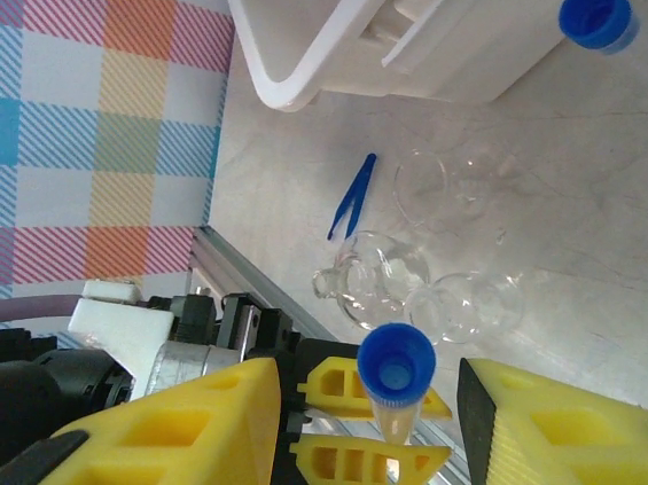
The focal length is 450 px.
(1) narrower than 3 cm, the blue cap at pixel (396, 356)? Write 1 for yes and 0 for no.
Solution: 1
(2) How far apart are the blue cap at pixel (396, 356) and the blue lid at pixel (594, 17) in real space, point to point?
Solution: Close to 0.100 m.
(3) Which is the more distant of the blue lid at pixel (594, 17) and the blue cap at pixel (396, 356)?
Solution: The blue lid.
